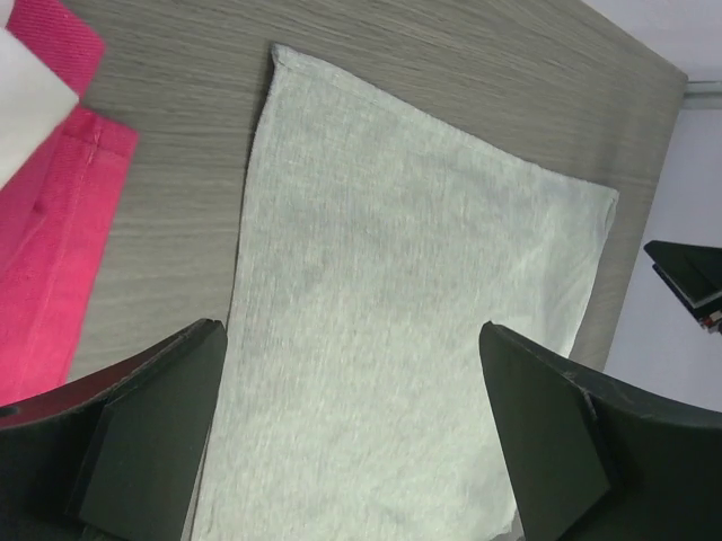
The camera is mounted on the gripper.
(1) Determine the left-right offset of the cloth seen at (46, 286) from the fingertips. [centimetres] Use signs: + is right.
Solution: -13.5
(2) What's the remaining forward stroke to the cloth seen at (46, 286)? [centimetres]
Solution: 3.9
